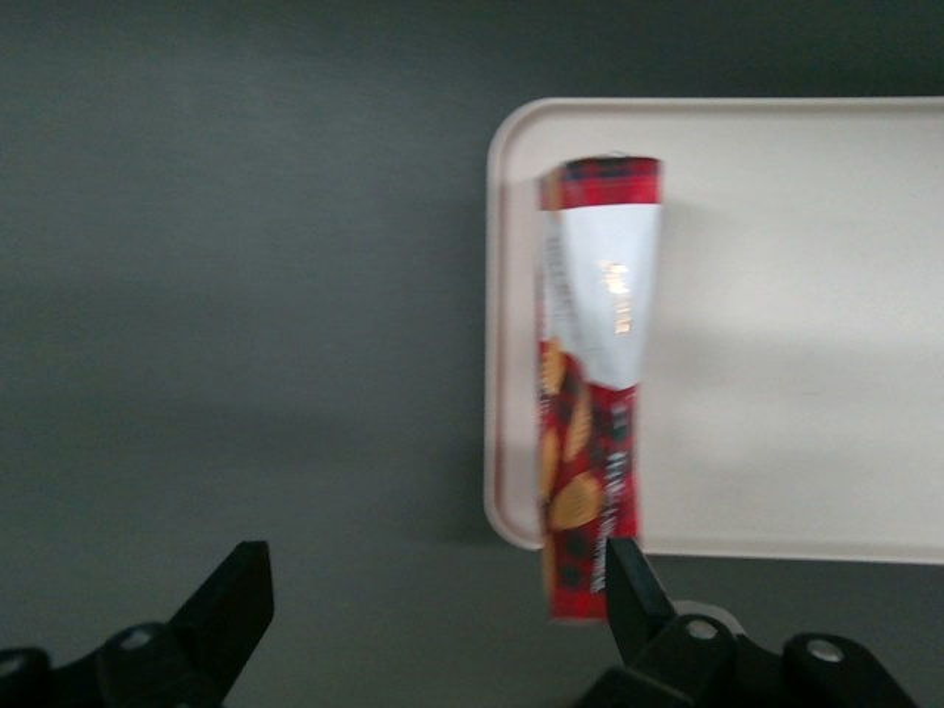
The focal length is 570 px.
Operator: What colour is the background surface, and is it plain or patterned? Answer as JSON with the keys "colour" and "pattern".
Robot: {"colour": "dark grey", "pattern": "plain"}
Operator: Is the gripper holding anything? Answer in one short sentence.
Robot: No, its fingers are wide apart and it does not appear to be gripping anything.
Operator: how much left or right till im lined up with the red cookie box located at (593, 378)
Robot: 54 millimeters to the right, roughly.
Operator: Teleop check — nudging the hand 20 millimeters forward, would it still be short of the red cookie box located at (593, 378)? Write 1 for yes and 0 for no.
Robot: 1
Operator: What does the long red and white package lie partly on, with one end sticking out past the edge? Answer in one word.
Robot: Tray
